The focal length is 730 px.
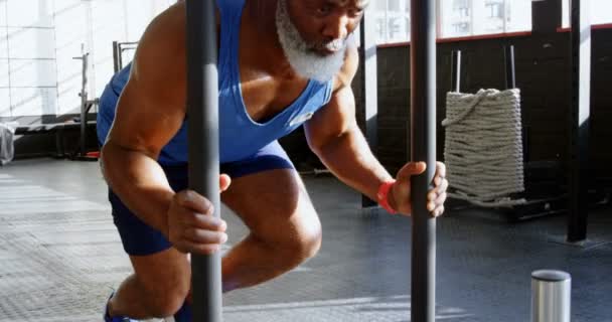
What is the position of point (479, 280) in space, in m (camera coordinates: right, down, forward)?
(0.63, 0.43, 2.63)

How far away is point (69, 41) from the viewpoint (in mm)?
8047

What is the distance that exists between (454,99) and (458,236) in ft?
2.76

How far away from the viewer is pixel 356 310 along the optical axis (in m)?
2.31

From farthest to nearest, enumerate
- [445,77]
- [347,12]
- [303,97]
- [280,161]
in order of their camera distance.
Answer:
[445,77]
[280,161]
[303,97]
[347,12]

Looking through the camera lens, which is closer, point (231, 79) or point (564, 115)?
point (231, 79)

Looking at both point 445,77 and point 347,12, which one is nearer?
point 347,12

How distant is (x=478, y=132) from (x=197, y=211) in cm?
313

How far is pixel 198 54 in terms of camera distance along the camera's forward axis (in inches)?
27.8

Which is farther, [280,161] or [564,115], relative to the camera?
[564,115]

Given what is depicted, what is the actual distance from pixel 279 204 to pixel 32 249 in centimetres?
205

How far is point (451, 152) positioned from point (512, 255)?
3.51ft

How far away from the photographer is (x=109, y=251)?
3289 millimetres

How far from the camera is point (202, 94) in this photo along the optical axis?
71 centimetres

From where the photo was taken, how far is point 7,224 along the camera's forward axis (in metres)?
3.99

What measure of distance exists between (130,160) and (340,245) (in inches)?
83.1

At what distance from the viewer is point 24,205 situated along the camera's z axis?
4.63 meters

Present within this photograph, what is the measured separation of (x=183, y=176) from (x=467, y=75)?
3358 millimetres

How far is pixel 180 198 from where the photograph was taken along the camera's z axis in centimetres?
85

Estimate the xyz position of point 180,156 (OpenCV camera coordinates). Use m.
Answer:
(-0.28, -0.01, 1.60)

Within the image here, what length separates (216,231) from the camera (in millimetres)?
829

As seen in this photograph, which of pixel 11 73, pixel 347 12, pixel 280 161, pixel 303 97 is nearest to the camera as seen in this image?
pixel 347 12

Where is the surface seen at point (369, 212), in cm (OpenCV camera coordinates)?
(35, 29, 405)
